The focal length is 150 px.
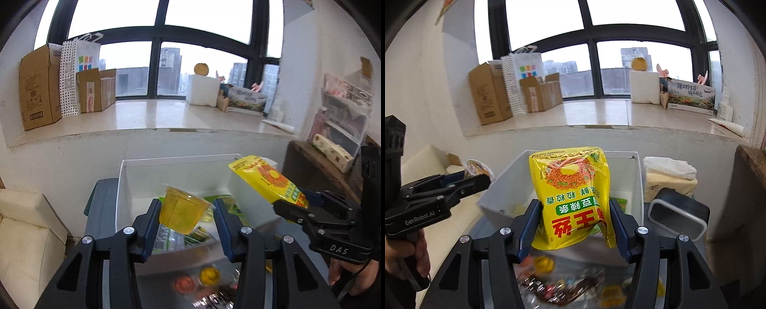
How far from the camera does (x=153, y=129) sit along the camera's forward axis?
1.418 feet

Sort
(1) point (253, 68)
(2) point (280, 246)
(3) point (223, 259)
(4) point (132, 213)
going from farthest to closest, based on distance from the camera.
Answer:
(1) point (253, 68), (4) point (132, 213), (3) point (223, 259), (2) point (280, 246)

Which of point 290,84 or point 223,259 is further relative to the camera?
point 290,84

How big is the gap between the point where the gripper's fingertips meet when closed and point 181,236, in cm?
17.1

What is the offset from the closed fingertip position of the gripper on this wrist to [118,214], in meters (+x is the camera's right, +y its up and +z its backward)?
(-0.100, -0.037, -0.056)

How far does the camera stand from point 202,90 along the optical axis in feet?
2.436

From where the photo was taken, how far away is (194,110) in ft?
2.236

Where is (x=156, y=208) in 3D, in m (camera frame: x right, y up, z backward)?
(-0.023, -0.032, -0.102)

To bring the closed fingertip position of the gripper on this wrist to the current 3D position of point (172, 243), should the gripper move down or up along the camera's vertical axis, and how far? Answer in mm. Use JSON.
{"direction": "down", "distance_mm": 117}

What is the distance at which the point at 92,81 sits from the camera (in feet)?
1.550

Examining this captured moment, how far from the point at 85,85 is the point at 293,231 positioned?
95.5cm

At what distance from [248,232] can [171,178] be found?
0.936ft

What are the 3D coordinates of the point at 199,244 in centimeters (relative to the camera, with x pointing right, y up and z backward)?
(1.5, -9.9, -16.2)

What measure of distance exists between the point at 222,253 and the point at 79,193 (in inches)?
22.33

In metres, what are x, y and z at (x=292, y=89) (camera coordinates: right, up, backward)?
(0.598, 0.433, -0.593)

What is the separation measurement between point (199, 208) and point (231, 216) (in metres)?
0.025

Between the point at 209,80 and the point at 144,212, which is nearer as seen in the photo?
the point at 144,212

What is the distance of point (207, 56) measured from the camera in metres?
0.796

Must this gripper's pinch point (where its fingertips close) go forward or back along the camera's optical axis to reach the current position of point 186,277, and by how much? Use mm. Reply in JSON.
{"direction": "forward", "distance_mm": 62}

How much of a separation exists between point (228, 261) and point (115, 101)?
36.84 inches

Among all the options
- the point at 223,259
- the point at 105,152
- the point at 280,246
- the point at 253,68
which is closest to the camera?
the point at 280,246

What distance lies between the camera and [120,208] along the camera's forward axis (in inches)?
8.09

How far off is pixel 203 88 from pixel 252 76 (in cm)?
49.6

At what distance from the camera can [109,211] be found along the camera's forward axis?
311mm

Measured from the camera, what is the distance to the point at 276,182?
15.1cm

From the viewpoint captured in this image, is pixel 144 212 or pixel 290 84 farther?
pixel 290 84

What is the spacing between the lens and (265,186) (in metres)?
0.145
